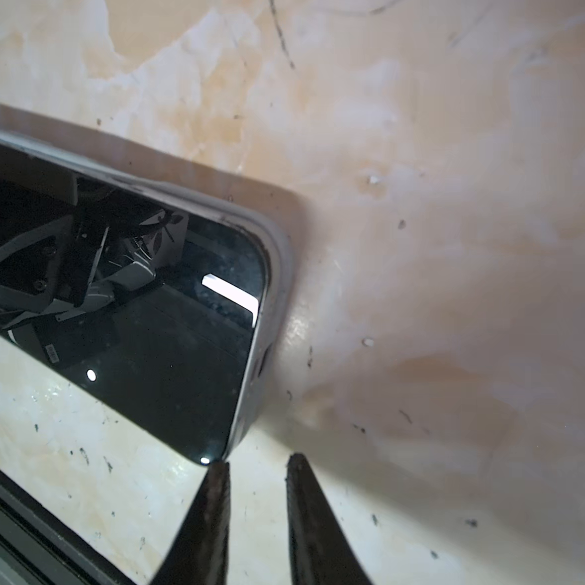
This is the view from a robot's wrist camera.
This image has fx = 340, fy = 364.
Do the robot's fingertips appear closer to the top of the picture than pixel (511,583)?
yes
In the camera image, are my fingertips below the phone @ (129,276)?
yes
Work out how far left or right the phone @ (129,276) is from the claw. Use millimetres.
35 mm left
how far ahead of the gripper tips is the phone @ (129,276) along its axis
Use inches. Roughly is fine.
1 in
